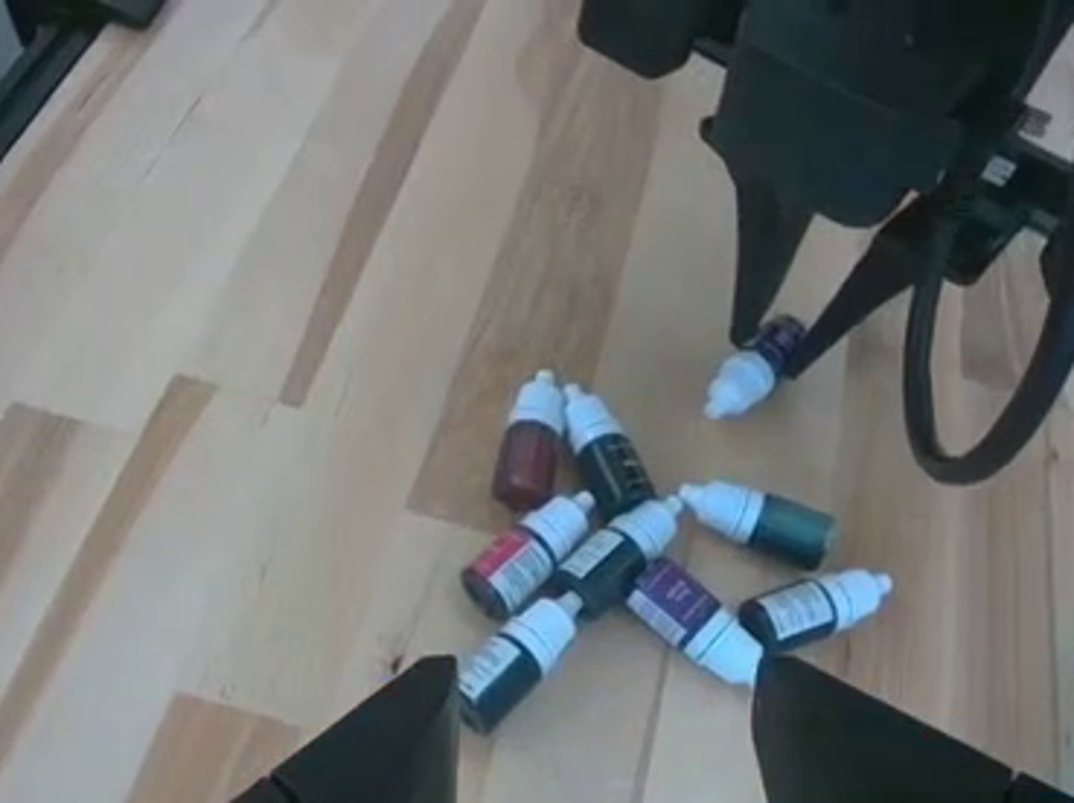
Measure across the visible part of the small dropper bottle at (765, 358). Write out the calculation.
Physical span ≈ 4.6 cm
Opposite edges: (707, 416), (800, 324)
Apparent span = √((800 - 707)² + (416 - 324)²) = 131 px
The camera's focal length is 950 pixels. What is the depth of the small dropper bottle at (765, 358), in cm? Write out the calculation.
Distance = focal length × physical span / apparent span = 950 × 4.6 / 131 = 33.4 cm
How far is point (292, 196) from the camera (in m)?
0.353
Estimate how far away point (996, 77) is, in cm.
20.5
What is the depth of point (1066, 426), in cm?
34.3
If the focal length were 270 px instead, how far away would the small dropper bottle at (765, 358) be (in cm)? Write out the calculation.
Distance = focal length × physical span / apparent span = 270 × 4.6 / 131 = 9.5 cm
